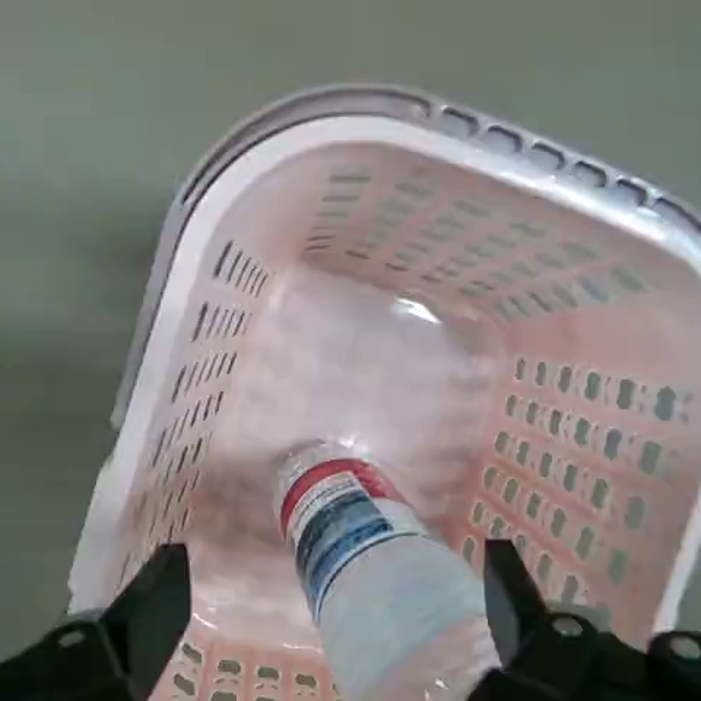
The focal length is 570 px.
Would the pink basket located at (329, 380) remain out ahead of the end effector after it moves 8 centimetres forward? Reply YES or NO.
YES
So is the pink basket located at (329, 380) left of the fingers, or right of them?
left
